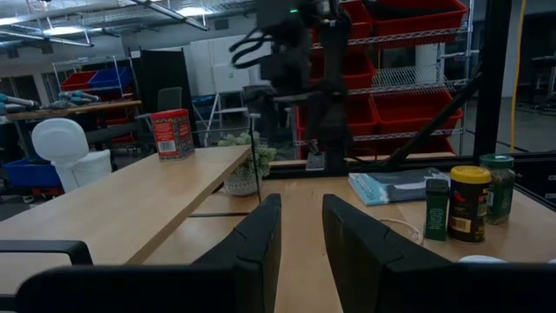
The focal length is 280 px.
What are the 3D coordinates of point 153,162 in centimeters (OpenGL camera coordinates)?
(-21.8, -0.4, -48.2)

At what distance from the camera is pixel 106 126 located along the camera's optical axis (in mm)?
3617

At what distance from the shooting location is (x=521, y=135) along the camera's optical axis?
11.189ft

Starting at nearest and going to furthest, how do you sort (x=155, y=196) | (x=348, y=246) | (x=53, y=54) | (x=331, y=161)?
(x=348, y=246)
(x=155, y=196)
(x=331, y=161)
(x=53, y=54)

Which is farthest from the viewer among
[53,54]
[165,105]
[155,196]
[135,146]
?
[53,54]

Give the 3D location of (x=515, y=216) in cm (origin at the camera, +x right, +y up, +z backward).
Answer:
(39.9, -9.6, -47.2)

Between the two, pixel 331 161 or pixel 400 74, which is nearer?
pixel 331 161

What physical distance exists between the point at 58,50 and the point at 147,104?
204.6cm

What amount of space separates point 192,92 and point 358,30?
3157mm

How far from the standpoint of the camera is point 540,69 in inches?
165.93

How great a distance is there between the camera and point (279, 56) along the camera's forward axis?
0.430 meters

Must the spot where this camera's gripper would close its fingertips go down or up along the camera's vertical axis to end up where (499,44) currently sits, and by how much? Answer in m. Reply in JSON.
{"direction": "up", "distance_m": 0.267}

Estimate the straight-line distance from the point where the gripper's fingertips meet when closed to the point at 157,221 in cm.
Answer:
19.3

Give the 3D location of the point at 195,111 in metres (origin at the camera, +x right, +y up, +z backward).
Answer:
(-1.323, 0.752, -4.411)

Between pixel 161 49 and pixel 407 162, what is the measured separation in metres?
4.724

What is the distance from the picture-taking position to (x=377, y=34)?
6.611 feet

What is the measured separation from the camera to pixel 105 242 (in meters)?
0.225

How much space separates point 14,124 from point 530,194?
165.87 inches

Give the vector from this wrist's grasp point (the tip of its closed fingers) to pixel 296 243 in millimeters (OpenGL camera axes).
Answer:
(16, -117, -345)

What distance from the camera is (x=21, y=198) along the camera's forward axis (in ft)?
9.779

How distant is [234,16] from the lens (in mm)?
4356

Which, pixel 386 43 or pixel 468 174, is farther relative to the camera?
pixel 386 43

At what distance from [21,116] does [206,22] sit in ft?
9.000

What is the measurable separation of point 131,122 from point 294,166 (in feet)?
11.860

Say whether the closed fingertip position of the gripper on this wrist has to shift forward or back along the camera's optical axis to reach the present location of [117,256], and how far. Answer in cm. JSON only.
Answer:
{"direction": "forward", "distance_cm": 9.3}

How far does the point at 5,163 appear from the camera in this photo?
3.054 meters

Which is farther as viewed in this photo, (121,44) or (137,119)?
(121,44)
